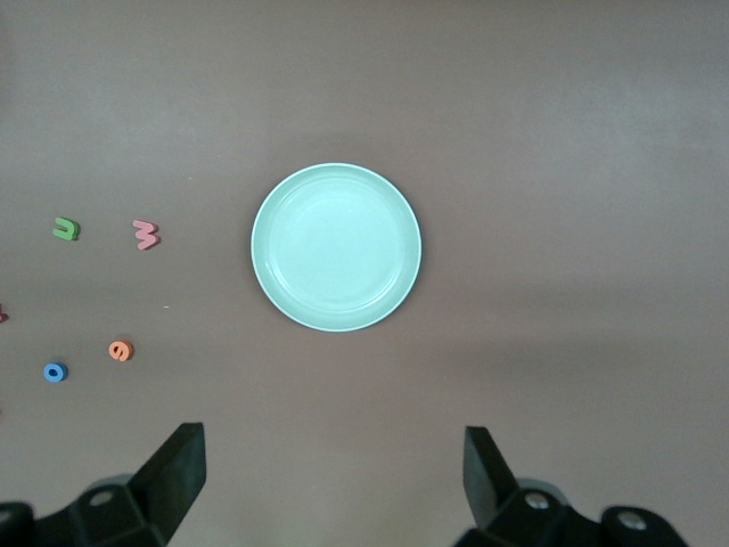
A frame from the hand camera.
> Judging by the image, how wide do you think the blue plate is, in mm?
Around 198 millimetres.
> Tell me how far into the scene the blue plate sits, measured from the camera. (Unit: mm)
Around 532 millimetres.
